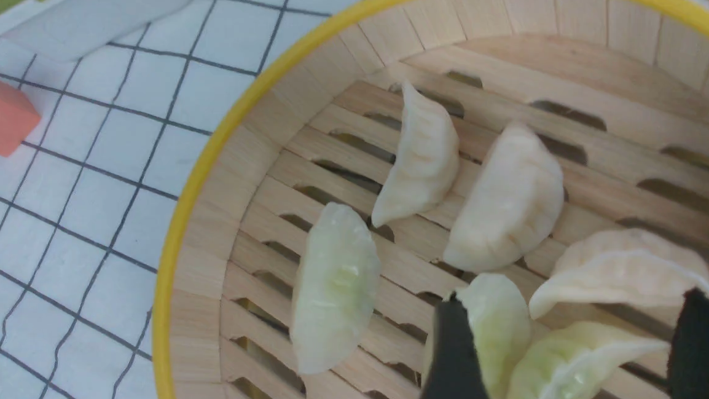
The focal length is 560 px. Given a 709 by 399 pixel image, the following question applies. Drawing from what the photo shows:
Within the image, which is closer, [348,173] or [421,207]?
[421,207]

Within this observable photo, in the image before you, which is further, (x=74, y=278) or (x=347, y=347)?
(x=74, y=278)

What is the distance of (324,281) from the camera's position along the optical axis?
210mm

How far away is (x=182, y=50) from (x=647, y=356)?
0.991ft

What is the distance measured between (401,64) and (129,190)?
0.624 feet

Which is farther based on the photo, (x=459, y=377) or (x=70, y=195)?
(x=70, y=195)

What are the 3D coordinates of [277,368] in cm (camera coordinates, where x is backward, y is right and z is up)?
(-23.4, -3.3, -7.1)

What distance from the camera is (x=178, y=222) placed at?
0.223 m

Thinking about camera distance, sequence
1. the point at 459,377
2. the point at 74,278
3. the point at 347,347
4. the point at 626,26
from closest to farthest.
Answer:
1. the point at 459,377
2. the point at 626,26
3. the point at 347,347
4. the point at 74,278

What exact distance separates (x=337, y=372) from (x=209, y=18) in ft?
0.781

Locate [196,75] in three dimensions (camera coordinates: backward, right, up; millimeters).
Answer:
(-342, -96, 75)

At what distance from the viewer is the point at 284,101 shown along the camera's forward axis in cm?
23.8

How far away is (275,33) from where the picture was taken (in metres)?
0.327

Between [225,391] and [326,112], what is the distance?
5.07 inches

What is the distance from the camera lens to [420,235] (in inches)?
8.81

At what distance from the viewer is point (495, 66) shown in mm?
231

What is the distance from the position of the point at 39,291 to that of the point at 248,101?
0.211m

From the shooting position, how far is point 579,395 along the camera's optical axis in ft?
0.558

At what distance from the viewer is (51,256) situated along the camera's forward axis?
345 mm

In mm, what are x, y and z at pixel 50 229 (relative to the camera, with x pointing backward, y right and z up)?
(-354, -192, -19)

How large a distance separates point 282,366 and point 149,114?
195 mm

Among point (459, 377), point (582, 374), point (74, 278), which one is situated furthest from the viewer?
point (74, 278)

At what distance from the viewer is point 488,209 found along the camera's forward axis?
19.3 centimetres
